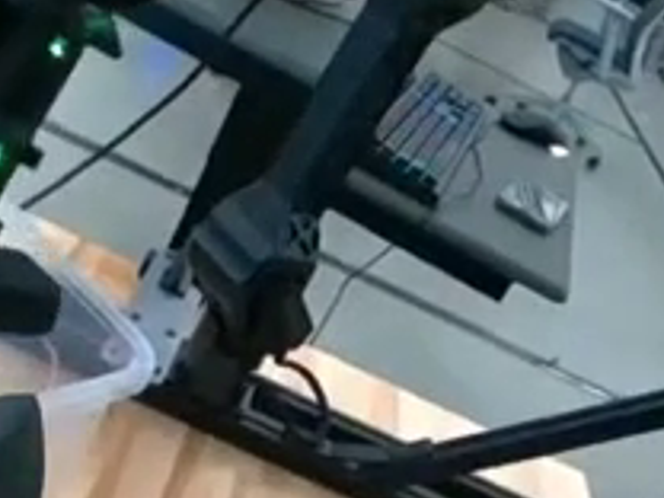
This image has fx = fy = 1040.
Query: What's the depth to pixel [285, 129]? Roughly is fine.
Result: About 114cm
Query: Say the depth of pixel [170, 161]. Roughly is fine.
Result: About 292cm
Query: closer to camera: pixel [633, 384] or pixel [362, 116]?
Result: Pixel [362, 116]
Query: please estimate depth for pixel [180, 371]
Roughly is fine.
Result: About 75cm
